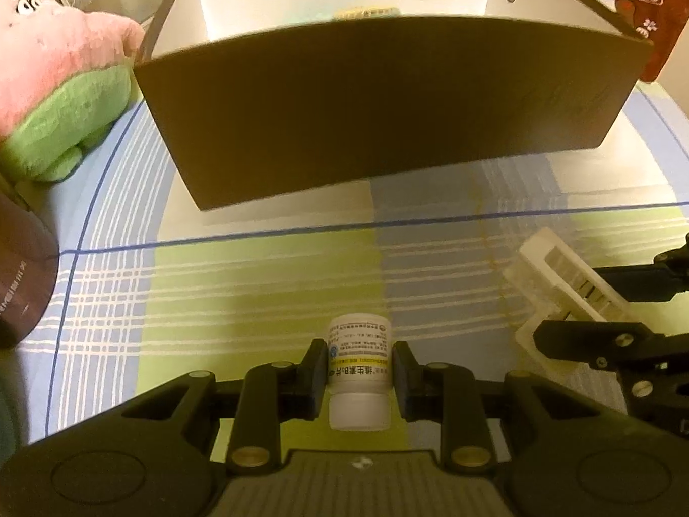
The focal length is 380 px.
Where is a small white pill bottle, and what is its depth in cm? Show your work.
Location: (359, 371)
Edge pixels: (358, 312), (358, 431)
Size in pixels = 431 − 312 = 119 px
Real size ≈ 4.7 cm
Distance = focal length × real size / size in pixels = 380 × 4.7 / 119 = 15.0 cm
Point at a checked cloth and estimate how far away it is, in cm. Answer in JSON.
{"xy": [251, 285], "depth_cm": 21.4}
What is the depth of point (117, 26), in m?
0.250
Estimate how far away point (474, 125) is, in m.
0.231
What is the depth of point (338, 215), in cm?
24.0
